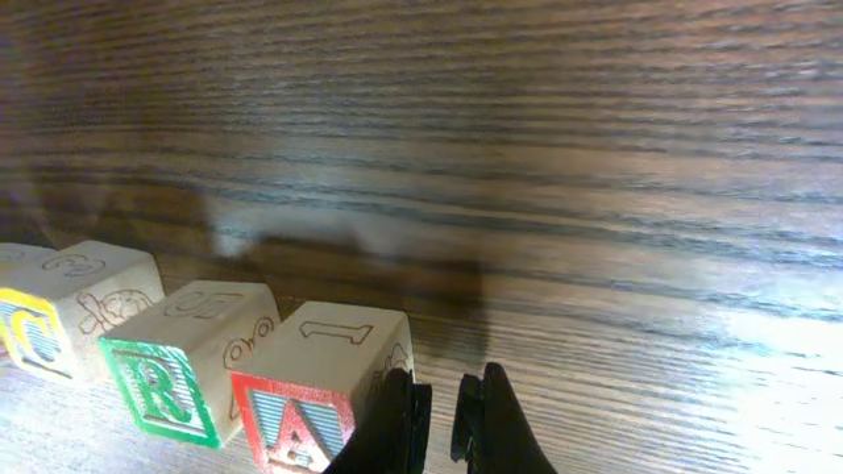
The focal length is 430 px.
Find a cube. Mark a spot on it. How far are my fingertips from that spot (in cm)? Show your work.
Where the fingertips would meet: pixel (416, 392), depth ≈ 9.5 cm
Cube: pixel (329, 375), depth ≈ 8.7 cm
Ahead = object depth - fingertip depth = 8.7 - 9.5 = -0.8 cm
Right of the fingertips ≈ -1.8 cm
Down from the fingertips ≈ -0.6 cm
Distance = √(ahead² + right² + down²) = √((-0.8)² + (-1.8)² + (-0.6)²) = 2.1 cm
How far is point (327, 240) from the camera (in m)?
0.107
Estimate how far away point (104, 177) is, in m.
0.128
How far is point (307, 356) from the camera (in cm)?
9.4
